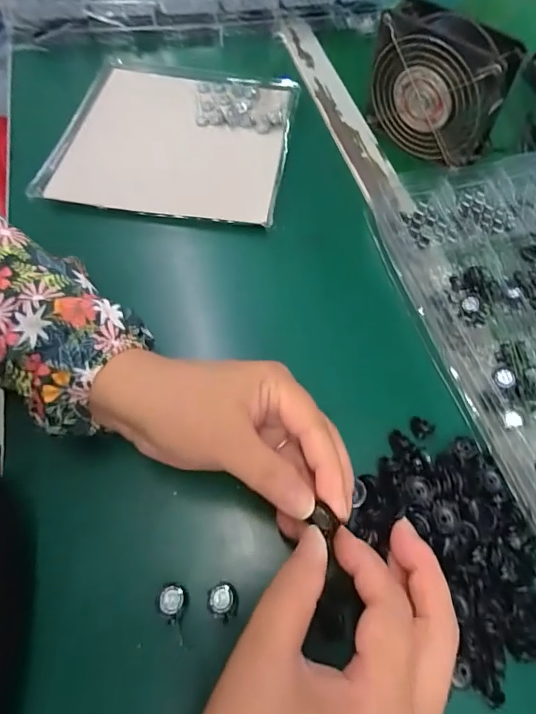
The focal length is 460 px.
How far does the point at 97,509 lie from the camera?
310 millimetres

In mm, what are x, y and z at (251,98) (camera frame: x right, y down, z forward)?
(-15, -273, 441)

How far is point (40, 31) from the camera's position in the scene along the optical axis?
1.542ft

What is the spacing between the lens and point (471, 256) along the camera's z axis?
1.128ft

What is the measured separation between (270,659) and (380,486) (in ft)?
0.404

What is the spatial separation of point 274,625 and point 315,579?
0.022m

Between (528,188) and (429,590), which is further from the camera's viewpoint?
(528,188)

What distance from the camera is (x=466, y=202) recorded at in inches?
14.53

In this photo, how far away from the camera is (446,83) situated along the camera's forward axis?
356 mm

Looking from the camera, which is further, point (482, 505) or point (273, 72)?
point (273, 72)

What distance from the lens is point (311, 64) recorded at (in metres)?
0.483

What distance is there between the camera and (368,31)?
1.695ft

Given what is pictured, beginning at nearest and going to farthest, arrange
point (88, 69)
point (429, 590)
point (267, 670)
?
point (267, 670), point (429, 590), point (88, 69)

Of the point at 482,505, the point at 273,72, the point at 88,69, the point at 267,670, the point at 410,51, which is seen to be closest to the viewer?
the point at 267,670

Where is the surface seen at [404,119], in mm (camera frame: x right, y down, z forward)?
(136, -238, 409)

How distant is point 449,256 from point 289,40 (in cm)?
37.3

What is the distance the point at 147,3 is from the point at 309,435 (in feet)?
1.763

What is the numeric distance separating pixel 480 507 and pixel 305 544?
0.419ft

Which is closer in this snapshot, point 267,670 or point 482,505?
point 267,670

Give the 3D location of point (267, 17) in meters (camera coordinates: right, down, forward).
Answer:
(0.002, -0.409, 0.490)

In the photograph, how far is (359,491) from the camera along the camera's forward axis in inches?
11.22

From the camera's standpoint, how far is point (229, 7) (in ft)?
1.590

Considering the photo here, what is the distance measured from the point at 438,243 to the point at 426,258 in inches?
0.76
